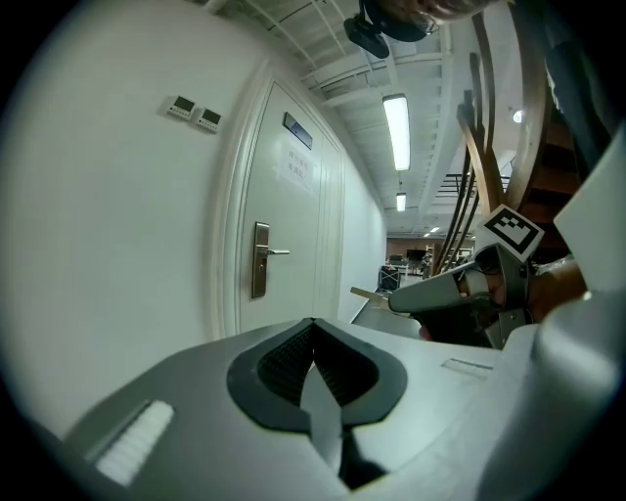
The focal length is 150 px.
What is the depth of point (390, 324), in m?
1.837
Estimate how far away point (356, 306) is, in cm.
197.9
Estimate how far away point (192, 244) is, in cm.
38.0
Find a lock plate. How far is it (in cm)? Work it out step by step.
Pixel: (261, 258)
Edge pixels: (259, 297), (261, 222)
Span in the image = sqrt((261 - 259)^2 + (297 - 222)^2) = 75 px
Actual span ≈ 32.6 cm
Distance from the camera = focal length * actual span / span in the image = 150 * 32.6 / 75 = 65.2 cm
